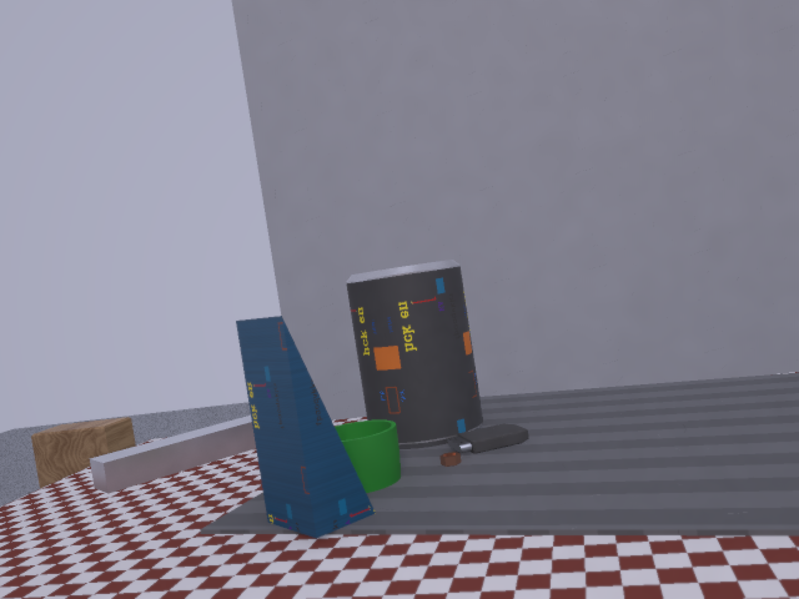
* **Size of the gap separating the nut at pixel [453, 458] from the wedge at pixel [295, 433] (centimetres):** 6.6
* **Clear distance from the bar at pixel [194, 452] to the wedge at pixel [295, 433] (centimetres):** 16.4
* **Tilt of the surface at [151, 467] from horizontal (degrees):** 90
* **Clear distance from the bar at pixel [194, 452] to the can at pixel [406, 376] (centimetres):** 8.5
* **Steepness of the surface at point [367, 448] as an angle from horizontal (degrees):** 89
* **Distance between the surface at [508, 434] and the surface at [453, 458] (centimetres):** 4.1
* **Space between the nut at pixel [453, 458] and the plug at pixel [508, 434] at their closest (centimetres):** 0.9
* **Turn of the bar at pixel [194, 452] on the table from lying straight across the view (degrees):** 41
